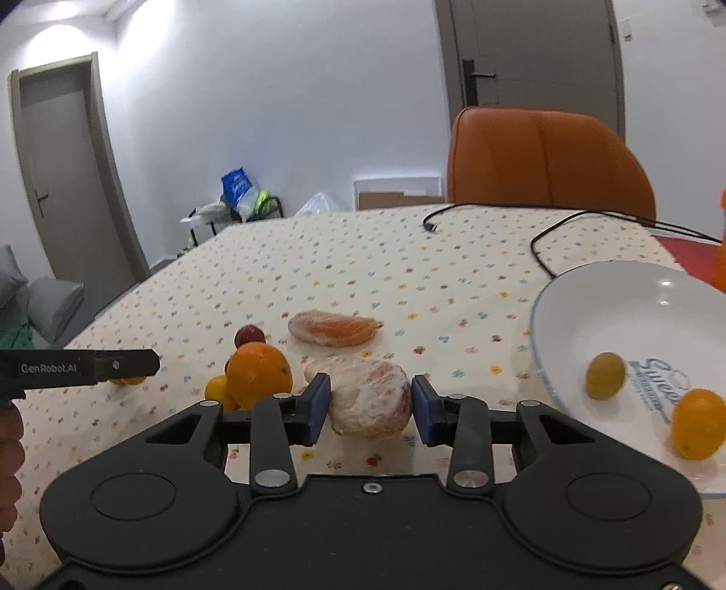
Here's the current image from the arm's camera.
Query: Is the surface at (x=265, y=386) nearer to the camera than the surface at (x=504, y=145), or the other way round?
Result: the surface at (x=265, y=386)
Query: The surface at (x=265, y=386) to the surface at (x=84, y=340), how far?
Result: 32.6 centimeters
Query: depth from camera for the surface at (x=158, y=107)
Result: 178.3 centimeters
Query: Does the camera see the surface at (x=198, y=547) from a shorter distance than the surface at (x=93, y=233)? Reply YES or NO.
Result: YES
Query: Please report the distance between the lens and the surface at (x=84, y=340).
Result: 31.1 centimeters
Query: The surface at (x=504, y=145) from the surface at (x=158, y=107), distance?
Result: 243.5 centimeters
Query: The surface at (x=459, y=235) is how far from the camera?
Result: 40.1 centimeters
